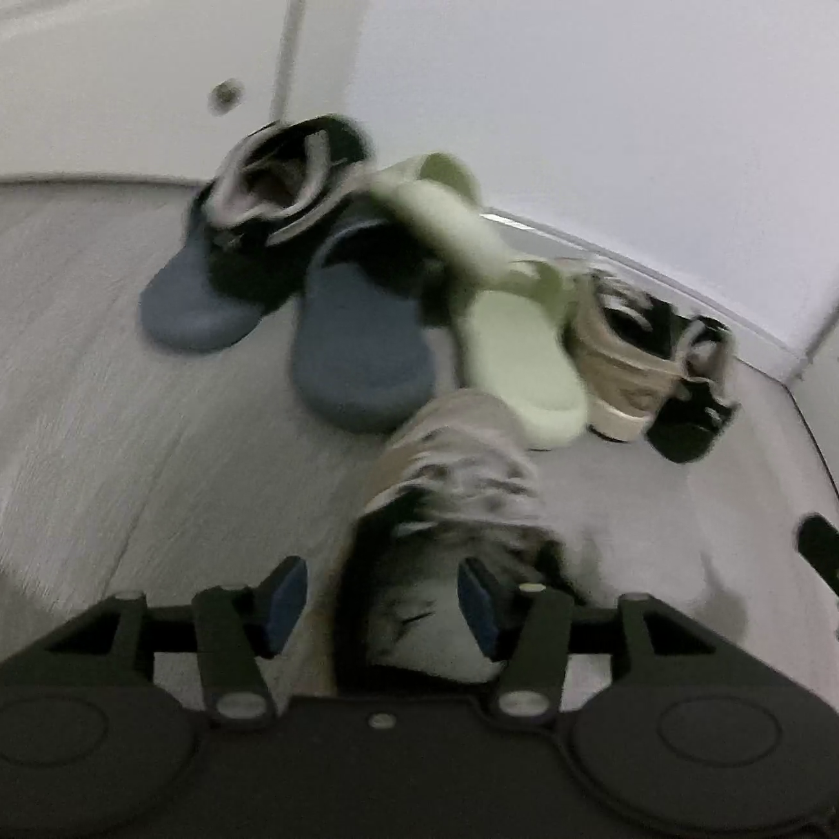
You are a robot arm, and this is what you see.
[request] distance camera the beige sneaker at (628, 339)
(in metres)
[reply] 0.330 metres
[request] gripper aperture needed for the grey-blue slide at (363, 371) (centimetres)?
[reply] 9.4 centimetres
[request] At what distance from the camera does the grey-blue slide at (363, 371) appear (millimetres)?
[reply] 313 millimetres
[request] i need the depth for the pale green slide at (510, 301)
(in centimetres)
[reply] 40.8 centimetres
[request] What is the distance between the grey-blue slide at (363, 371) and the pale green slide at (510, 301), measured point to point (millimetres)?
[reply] 175 millimetres
